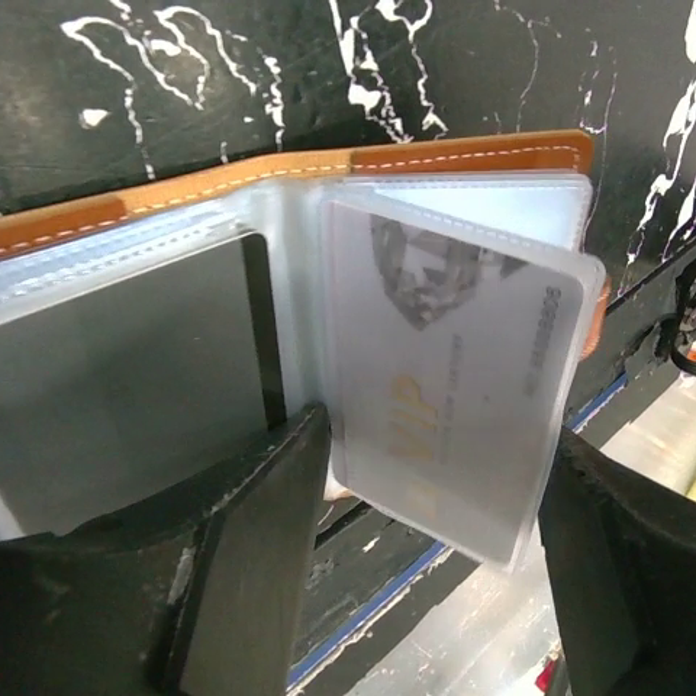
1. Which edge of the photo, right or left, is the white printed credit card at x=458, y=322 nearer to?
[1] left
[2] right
2
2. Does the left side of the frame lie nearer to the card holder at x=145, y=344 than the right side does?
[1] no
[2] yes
2
